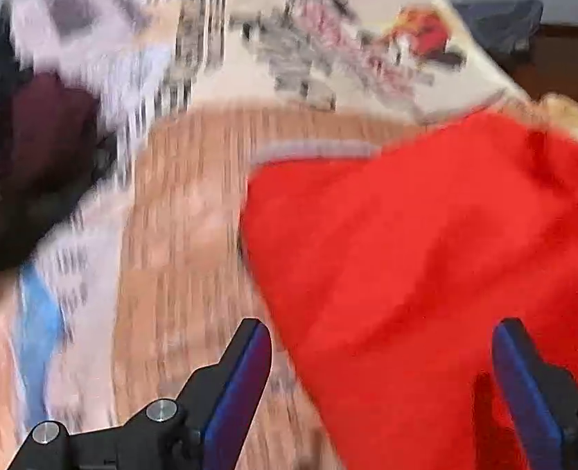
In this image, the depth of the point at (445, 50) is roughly 21.1 inches.
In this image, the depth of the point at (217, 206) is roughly 12.4 inches.
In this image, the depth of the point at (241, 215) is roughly 12.2 inches.
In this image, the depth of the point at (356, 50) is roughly 20.0 inches.
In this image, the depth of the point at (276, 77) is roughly 15.7 inches.
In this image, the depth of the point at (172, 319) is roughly 10.4 inches.
